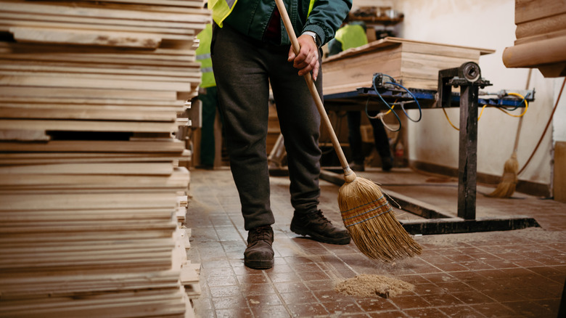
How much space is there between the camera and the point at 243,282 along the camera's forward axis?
6.14 feet

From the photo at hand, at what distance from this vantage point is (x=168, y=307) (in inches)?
48.9

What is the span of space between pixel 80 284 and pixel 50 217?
178 millimetres

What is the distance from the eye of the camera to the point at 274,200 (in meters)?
3.84

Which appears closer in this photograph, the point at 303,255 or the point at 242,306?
the point at 242,306

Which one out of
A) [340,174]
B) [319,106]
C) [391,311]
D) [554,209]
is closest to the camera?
[391,311]

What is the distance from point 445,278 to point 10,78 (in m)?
1.63

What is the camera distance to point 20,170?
1.17m

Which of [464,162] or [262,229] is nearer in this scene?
[262,229]

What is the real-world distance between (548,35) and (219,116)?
15.7ft

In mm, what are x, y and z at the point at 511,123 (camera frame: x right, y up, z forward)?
(2126, 335, 4566)

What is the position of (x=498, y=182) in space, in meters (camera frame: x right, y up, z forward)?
(2.09, -0.23, 4.74)

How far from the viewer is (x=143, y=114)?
1.21 meters

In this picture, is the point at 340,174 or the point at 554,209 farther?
the point at 340,174

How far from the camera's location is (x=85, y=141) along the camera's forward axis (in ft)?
3.92

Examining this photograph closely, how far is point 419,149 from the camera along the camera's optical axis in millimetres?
6336

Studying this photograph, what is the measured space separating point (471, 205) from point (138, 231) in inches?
83.9

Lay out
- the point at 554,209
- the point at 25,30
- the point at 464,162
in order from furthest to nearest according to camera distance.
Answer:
the point at 554,209, the point at 464,162, the point at 25,30

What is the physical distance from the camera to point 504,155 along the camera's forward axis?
4.66m

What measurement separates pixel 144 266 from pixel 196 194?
283 cm

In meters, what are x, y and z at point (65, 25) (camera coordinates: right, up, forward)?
(-0.51, 0.31, 1.15)

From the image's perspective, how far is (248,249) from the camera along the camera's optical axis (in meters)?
2.14

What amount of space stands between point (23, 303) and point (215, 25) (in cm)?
147
